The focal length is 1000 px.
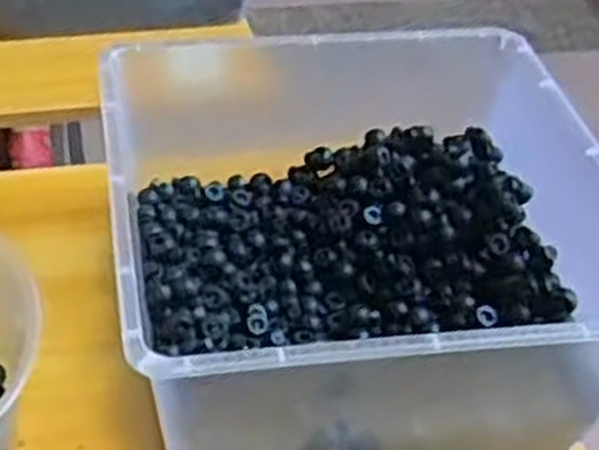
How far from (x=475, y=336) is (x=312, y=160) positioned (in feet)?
0.875

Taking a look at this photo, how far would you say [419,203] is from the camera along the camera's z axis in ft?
2.268

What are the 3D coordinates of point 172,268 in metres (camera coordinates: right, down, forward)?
(-0.083, 0.028, 0.650)

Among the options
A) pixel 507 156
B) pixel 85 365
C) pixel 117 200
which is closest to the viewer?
pixel 117 200

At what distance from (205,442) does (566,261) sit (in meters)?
0.255

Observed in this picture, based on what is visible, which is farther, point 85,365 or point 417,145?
point 417,145

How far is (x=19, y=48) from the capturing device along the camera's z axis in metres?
0.955

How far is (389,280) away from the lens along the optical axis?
0.676 meters

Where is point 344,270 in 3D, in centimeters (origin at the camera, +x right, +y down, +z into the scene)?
(3.0, 3.2, 68.9)

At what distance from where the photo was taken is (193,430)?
536 millimetres

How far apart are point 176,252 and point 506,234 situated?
0.711 ft

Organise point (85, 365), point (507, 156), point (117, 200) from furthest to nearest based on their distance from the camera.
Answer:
point (507, 156), point (85, 365), point (117, 200)

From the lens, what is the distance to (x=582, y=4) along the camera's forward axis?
1.910 metres

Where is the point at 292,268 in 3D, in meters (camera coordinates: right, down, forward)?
(-0.005, 0.030, 0.690)

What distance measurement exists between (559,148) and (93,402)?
336 millimetres

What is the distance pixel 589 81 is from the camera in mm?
1952

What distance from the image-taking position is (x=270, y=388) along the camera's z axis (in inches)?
21.37

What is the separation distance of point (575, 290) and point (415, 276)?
104mm

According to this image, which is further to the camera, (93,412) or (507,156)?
(507,156)

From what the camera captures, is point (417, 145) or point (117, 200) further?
point (417, 145)

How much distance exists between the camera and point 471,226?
675mm

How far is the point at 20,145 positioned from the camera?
4.718 feet

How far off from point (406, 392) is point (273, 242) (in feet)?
0.545
